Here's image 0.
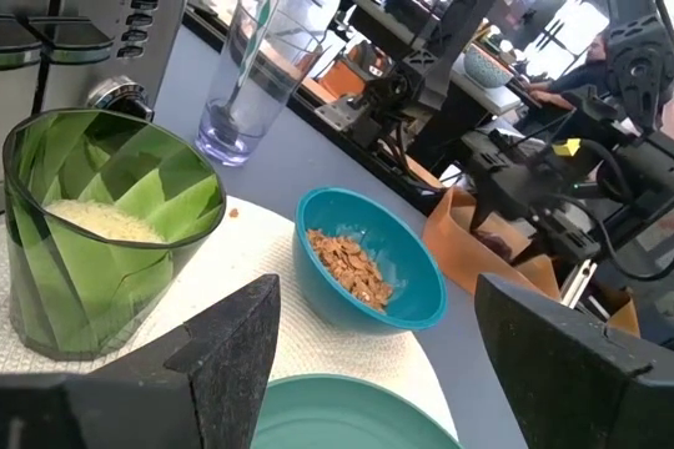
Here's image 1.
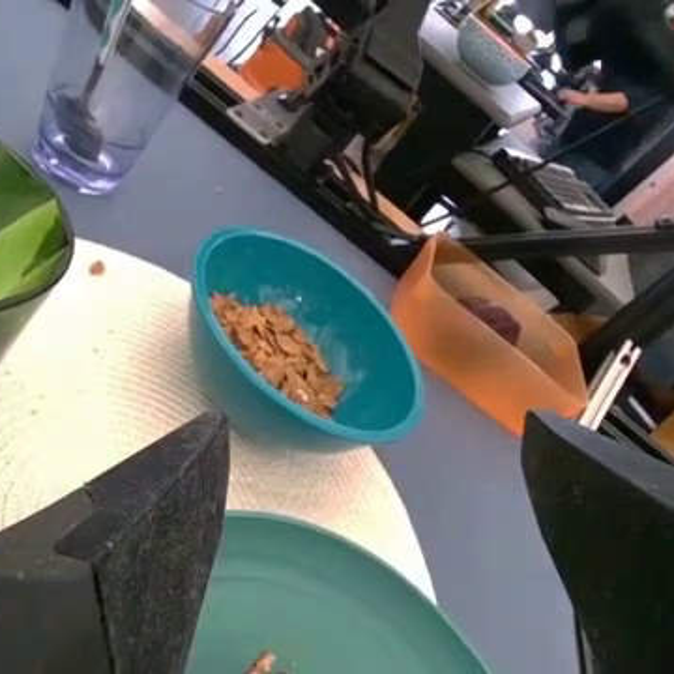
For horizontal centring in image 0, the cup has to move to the right.
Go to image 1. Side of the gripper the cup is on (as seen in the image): left
